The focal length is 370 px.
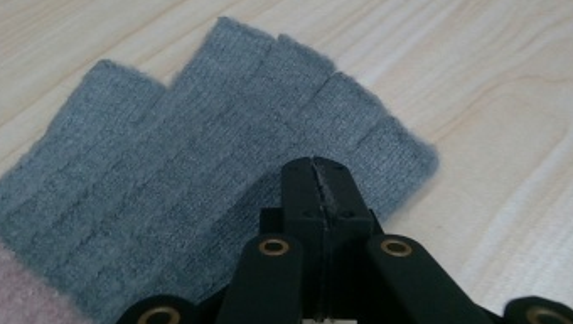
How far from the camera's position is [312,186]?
0.088 m

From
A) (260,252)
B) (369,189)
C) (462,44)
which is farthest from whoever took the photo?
(462,44)

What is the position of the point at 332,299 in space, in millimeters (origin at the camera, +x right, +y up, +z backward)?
(10, -29, -77)

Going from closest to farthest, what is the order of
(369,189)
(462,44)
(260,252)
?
1. (260,252)
2. (369,189)
3. (462,44)

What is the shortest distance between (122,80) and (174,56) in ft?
0.071

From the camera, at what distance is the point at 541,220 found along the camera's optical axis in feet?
0.384

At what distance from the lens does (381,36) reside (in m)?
0.144

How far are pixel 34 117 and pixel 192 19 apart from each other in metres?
0.070

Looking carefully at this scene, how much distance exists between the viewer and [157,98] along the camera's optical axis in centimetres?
12.8

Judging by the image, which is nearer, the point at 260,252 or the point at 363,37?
the point at 260,252

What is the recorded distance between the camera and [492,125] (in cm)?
12.9

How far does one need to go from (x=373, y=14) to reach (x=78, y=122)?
0.388ft

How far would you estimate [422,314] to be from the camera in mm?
53

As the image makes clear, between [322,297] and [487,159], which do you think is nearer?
[322,297]

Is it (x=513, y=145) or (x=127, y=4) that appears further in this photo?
(x=127, y=4)

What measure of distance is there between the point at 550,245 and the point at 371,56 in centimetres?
8.6

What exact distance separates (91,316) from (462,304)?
0.310ft

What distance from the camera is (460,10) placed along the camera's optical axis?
149mm

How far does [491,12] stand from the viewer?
149 millimetres

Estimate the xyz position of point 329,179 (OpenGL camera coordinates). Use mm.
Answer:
(11, -4, -91)

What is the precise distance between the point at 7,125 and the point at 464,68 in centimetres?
16.9

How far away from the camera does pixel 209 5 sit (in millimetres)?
149

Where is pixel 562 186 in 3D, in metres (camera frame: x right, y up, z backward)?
(0.091, -0.008, -0.121)
